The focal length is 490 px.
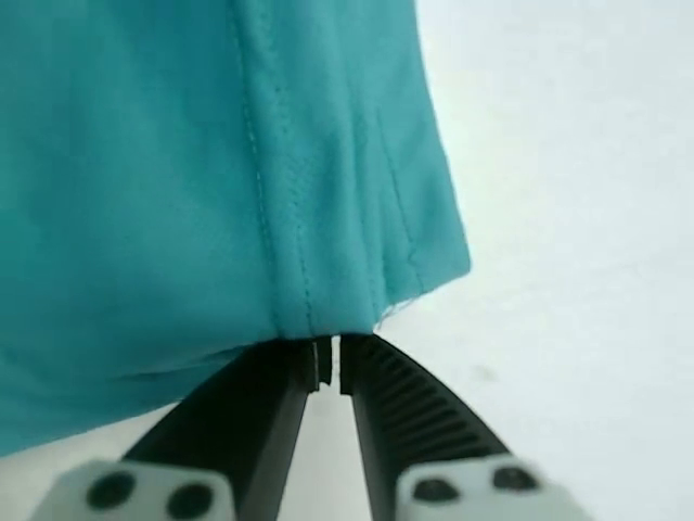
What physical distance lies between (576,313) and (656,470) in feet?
0.219

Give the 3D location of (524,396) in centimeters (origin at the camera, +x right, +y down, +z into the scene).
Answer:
(5.3, 4.4, 15.8)

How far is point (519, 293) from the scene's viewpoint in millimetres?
150

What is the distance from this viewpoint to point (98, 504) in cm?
6.9

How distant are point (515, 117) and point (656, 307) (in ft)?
0.247

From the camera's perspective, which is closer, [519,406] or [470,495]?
[470,495]

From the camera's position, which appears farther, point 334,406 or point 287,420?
point 334,406

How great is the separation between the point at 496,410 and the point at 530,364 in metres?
0.019

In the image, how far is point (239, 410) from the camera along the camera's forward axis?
9.6 centimetres

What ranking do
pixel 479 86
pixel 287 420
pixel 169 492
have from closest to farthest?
pixel 169 492, pixel 287 420, pixel 479 86

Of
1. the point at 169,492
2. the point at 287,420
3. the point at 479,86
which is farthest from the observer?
the point at 479,86

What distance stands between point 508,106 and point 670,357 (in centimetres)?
9.6

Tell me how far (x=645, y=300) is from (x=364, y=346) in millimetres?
95

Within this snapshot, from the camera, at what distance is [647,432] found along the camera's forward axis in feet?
0.535

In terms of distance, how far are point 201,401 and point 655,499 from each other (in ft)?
0.532

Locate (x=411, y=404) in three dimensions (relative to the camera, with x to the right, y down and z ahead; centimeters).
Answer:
(1.1, 2.9, 9.9)

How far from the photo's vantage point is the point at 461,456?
8.4cm

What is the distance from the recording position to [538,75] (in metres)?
0.135

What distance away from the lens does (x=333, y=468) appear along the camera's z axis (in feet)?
0.532

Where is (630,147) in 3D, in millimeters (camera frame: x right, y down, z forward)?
(78, -33, 142)

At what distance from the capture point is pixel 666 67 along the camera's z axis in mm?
136

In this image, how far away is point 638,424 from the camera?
16.2cm

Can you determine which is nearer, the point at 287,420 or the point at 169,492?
the point at 169,492
